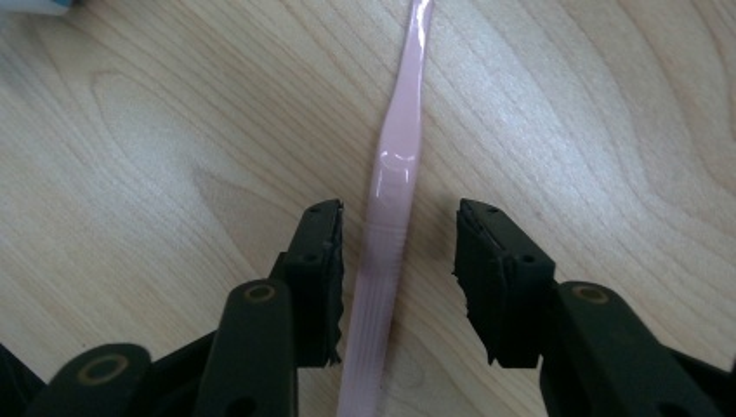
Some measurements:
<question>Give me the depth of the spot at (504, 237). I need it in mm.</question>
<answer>77 mm from the camera.</answer>
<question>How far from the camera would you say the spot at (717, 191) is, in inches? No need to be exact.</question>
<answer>Roughly 4 in from the viewpoint.</answer>
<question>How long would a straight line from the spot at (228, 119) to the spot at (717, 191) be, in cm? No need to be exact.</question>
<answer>About 15 cm apart.</answer>
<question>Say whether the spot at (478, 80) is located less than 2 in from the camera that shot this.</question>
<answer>no</answer>
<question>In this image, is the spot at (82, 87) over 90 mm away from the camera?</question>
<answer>yes</answer>
